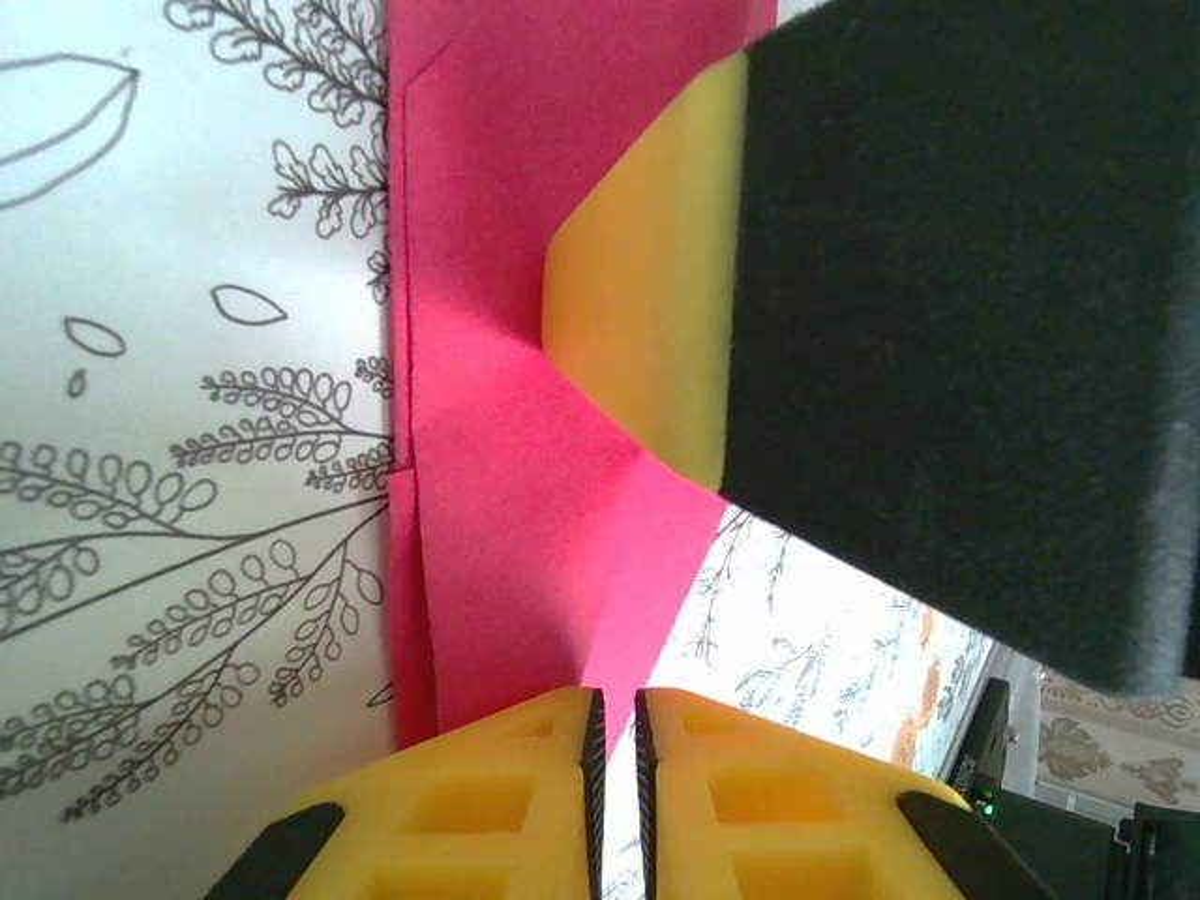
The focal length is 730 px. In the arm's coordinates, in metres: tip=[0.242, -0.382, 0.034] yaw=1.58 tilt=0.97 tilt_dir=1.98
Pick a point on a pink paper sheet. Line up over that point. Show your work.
Pink paper sheet: at (565, 544)
Going straight down, the gripper lands at: (530, 687)
Error right in the image ≈ 0.007 m
Error up in the image ≈ 0.020 m
Image right, in the arm's axes = (cos(yaw), sin(yaw)) = (cos(1.58), sin(1.58)) = (-0.009, 1.000)
Image up, in the arm's axes = (-sin(yaw), cos(yaw)) = (-1.000, -0.009)
Move = error right × image right + error up × image up = 0.007 × (-0.009, 1.000) + 0.020 × (-1.000, -0.009) = (-0.020, 0.007) m
Goal = tip + move = (0.242, -0.382) + (-0.020, 0.007) = (0.222, -0.375) m
Distance to move = √((-0.020)² + 0.007²) = 0.021 m
Lined up before moving (within 0.02 m)? 0.021 ≥ 0.02, so no
